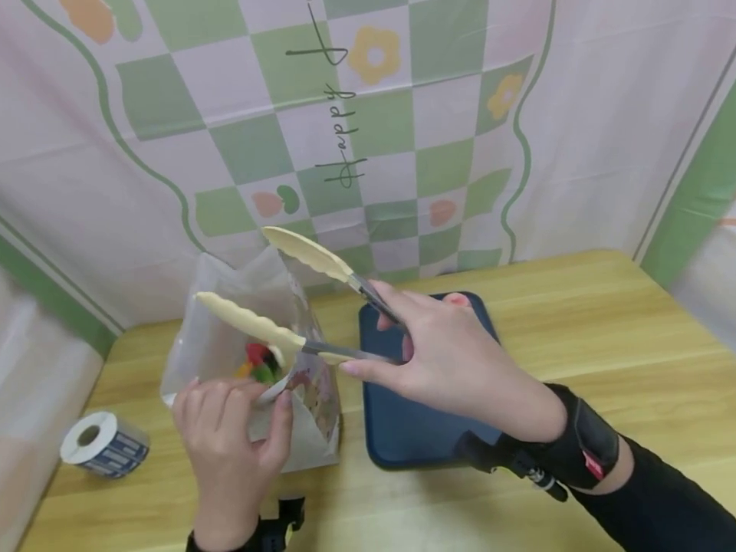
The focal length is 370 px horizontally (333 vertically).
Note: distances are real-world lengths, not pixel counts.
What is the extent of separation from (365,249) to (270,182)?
8.33 inches

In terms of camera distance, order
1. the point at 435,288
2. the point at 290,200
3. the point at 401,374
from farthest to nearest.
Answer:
the point at 435,288 > the point at 290,200 > the point at 401,374

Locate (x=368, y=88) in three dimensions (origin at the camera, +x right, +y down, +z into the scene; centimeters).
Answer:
(0.0, -24.4, 42.9)

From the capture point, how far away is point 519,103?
0.503 meters

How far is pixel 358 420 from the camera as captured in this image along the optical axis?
0.517m

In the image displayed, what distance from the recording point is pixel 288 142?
477 mm

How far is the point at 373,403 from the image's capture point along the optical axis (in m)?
0.538

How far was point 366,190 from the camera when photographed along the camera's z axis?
545 mm

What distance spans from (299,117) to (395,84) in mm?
124

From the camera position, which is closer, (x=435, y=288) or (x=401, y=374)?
(x=401, y=374)

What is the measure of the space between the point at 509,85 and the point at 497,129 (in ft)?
0.218

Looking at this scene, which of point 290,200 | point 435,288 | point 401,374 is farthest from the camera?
point 435,288

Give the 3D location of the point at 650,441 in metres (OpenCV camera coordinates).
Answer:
(0.345, 0.225, 0.454)

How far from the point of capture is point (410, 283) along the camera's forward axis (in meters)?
0.718

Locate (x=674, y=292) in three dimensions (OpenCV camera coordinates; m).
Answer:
(0.509, 0.030, 0.619)

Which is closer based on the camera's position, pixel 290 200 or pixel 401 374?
pixel 401 374

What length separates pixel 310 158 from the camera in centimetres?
49.5

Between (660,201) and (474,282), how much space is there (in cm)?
32.1

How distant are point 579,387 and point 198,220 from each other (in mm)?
621

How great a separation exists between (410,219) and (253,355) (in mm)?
335

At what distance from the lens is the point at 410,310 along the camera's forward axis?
0.913 feet

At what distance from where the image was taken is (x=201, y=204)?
0.523 metres
